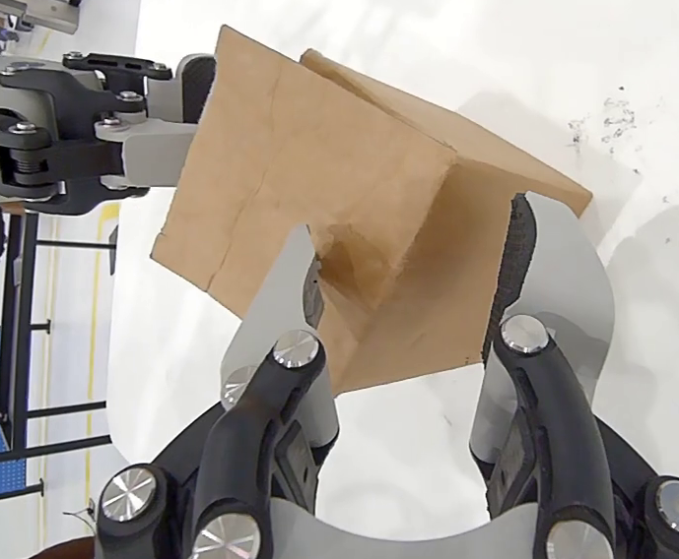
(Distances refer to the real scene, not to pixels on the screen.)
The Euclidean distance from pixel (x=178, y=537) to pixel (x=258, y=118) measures 11cm.
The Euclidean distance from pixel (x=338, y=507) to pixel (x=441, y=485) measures 9cm.
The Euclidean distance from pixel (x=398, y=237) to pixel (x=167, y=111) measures 14cm.
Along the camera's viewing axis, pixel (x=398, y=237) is 12cm out.
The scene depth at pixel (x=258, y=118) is 15cm.
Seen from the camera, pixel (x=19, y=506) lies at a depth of 425cm.
